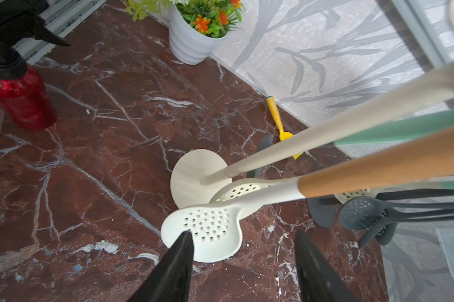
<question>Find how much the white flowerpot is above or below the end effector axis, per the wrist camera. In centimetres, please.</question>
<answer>Looks like 6.2 cm up.</answer>
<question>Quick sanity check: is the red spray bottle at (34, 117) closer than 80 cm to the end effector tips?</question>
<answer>yes</answer>
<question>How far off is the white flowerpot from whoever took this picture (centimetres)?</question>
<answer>Looks like 42.3 cm.</answer>
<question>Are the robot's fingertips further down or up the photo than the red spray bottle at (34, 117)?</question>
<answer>In the photo, the robot's fingertips appear further down.</answer>
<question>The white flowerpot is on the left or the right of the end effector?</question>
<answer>Pretty sure it's left.</answer>
